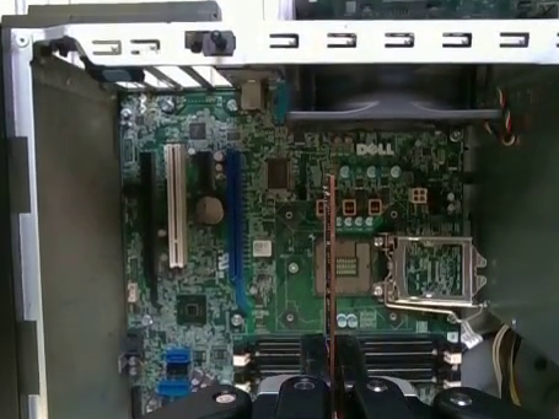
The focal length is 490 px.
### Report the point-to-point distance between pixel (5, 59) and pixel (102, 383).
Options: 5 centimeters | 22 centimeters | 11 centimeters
22 centimeters

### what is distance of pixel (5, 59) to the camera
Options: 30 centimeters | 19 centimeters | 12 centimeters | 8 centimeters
19 centimeters

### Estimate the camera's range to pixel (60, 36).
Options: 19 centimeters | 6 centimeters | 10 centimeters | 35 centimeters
19 centimeters

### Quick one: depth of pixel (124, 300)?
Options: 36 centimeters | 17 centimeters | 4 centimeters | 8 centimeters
36 centimeters

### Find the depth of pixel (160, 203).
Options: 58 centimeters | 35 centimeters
35 centimeters

